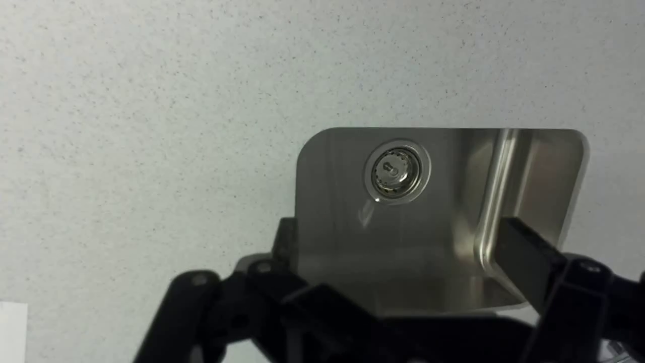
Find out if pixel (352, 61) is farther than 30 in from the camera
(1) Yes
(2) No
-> (2) No
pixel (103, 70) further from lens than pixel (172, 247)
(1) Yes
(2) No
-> (2) No
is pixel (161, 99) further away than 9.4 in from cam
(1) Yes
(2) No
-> (1) Yes
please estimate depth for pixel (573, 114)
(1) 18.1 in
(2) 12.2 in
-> (1) 18.1 in
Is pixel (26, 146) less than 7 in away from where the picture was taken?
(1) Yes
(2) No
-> (2) No
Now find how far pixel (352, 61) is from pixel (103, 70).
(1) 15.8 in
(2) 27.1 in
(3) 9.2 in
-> (3) 9.2 in
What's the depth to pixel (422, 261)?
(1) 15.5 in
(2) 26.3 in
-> (2) 26.3 in
